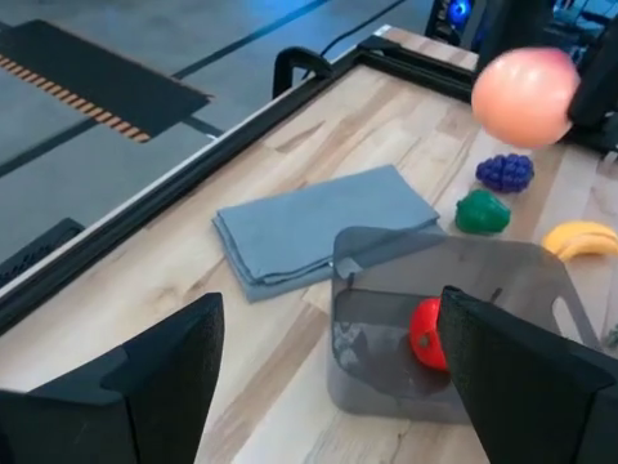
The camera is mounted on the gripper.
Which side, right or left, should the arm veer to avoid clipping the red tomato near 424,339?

Left

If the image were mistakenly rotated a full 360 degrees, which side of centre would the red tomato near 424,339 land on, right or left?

Right

